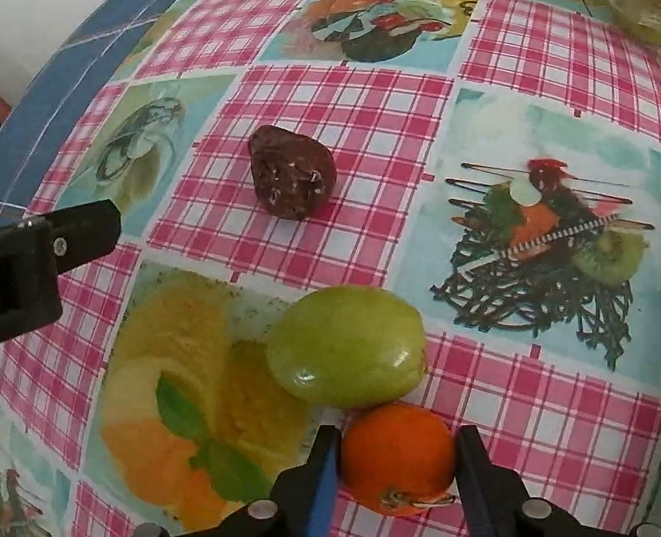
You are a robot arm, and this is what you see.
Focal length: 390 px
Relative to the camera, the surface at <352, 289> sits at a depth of 11.5 cm.
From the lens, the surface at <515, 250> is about 13.8 cm away.
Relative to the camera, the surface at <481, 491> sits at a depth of 7.4 cm.
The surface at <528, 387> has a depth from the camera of 11.8 cm.
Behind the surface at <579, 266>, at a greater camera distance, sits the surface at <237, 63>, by 9.2 cm.
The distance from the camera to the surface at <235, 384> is 14.6 cm.
